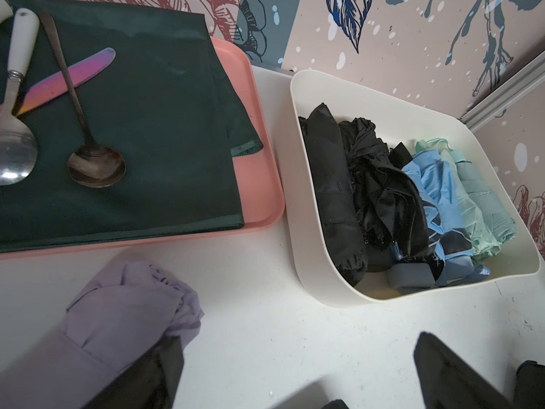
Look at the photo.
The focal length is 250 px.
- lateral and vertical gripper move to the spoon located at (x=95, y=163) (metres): 0.165 to the left, then 0.026 up
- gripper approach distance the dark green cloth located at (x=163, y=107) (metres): 0.215
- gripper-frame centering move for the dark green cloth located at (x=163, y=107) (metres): 0.144 to the left, then 0.057 up
